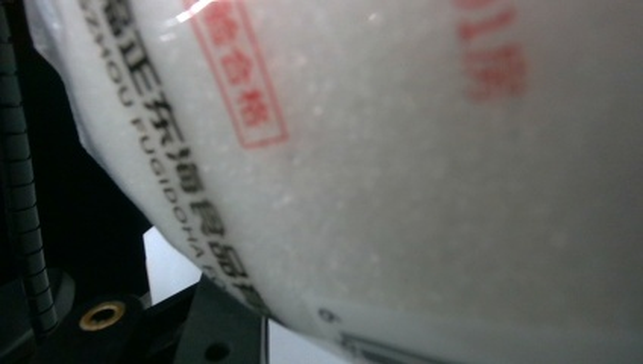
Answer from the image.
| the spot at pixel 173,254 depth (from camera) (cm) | 33.4 |
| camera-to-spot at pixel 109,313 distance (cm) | 6.9 |
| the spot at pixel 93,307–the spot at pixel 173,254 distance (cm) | 28.9 |
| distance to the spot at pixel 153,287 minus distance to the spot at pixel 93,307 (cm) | 24.9 |
